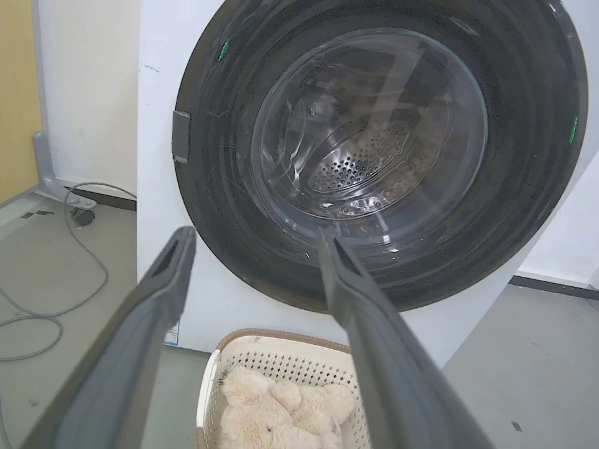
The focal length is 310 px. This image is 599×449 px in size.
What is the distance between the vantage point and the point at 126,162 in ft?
3.090

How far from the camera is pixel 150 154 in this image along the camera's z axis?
400mm

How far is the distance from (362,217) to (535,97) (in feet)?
0.870

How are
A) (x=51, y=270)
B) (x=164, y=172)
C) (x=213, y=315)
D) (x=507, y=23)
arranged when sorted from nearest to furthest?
(x=507, y=23)
(x=164, y=172)
(x=213, y=315)
(x=51, y=270)

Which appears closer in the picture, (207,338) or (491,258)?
(491,258)

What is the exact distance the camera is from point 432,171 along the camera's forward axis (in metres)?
0.485

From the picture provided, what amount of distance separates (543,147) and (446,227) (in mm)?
150

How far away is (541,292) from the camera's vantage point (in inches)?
48.30

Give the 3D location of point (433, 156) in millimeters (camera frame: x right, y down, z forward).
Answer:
(195, -101, 472)

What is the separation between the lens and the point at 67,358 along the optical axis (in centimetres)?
54.7

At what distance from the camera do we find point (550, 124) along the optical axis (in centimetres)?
36.4

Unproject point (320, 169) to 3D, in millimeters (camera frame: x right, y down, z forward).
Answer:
(32, -86, 488)

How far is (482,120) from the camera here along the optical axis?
16.13 inches

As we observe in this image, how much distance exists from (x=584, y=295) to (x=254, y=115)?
1.489 m

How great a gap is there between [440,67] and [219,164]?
0.987 ft

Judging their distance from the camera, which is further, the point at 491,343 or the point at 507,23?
the point at 491,343

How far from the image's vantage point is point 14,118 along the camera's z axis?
73.1 centimetres

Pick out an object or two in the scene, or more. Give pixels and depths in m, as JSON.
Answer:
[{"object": "door", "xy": [377, 155], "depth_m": 0.481}]
